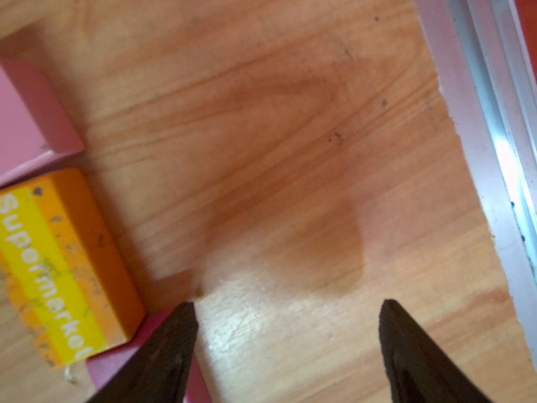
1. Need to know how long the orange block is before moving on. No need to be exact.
6 centimeters
